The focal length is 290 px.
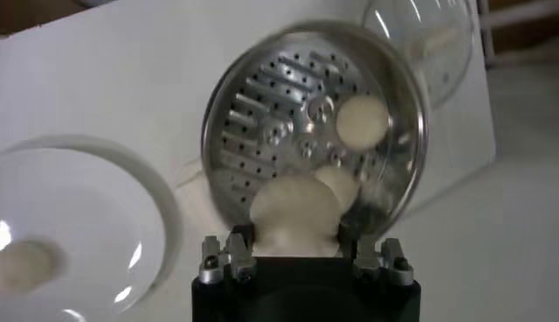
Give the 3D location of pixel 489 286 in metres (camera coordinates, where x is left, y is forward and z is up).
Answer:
(-0.329, 0.451, -0.197)

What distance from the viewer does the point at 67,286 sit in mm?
487

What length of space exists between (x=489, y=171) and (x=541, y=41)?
3.769 ft

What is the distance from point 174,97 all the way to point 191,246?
0.27 m

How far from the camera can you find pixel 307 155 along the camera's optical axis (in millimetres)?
413

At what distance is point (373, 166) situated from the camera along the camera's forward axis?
17.76 inches

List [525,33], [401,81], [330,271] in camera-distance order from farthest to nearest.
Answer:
[525,33]
[401,81]
[330,271]

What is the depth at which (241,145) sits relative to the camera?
382mm

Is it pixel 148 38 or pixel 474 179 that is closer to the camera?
pixel 148 38

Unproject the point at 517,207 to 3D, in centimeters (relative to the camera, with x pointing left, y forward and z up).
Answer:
(-47.9, 57.8, -9.3)

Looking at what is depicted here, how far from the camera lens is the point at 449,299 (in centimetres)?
45.4

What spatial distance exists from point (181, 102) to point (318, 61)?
24.3 cm

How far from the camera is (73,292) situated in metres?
0.49

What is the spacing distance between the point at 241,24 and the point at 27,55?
1.046ft

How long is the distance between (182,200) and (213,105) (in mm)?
237

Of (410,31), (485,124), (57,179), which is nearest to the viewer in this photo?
(57,179)

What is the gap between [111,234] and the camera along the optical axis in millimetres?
490

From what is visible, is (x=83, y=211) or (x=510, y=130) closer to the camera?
(x=83, y=211)

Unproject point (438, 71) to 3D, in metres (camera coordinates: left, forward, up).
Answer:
(-0.335, 0.613, 0.196)

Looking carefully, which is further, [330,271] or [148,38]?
[148,38]

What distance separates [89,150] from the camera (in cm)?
45.7

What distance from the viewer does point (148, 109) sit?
47.2 centimetres

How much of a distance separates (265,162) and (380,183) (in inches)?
7.19
